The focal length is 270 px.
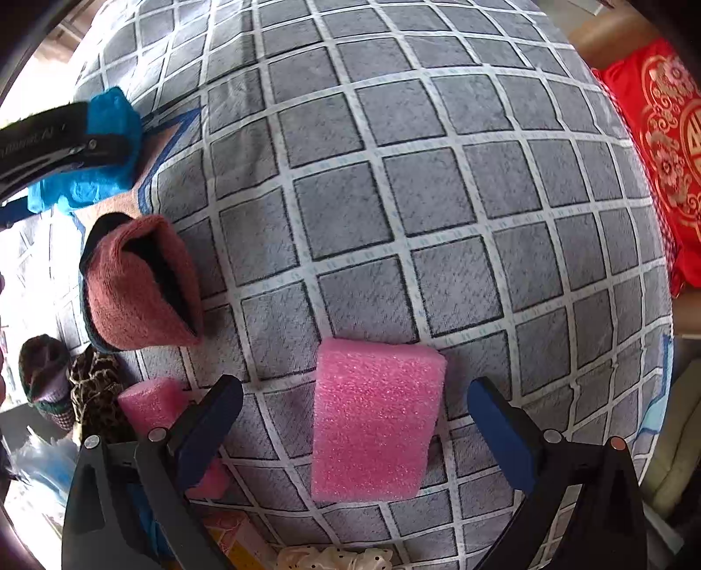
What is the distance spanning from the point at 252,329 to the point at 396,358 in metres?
0.067

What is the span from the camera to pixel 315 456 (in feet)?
0.336

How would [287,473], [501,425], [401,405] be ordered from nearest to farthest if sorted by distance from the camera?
[501,425] → [401,405] → [287,473]

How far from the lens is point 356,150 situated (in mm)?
111

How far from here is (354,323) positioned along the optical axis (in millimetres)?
118

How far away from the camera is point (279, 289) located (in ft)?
0.390

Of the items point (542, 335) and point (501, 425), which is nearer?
point (501, 425)

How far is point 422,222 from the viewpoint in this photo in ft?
0.368

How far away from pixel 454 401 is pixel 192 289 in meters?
0.138

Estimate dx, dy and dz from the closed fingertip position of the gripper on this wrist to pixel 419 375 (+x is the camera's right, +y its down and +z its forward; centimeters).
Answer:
(2.5, -0.7, -2.9)

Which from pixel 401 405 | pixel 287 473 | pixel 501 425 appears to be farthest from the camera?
pixel 287 473

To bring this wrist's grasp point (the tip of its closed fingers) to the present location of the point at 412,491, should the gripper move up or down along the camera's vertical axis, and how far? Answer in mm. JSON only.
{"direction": "down", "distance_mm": 52}

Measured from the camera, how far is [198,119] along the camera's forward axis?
0.373 feet

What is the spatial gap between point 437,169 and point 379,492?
15.0 cm

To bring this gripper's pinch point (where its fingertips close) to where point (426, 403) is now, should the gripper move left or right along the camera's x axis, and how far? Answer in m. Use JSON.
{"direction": "right", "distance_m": 0.028}

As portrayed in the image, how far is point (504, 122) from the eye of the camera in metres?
0.102

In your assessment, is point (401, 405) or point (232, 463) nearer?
point (401, 405)

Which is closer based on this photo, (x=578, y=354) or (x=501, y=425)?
(x=501, y=425)

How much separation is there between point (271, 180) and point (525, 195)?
0.405ft

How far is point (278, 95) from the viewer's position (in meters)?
0.110

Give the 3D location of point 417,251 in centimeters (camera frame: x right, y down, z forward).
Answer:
(2.8, -2.1, 11.4)

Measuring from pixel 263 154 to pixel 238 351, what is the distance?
9.8cm

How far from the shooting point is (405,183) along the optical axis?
11.1 centimetres

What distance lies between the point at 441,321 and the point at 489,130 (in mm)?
100

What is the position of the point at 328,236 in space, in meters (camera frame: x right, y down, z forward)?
(-0.011, -0.028, 0.116)

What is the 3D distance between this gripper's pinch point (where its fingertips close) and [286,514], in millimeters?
110

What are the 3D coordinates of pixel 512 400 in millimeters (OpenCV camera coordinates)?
(82, 52, 115)
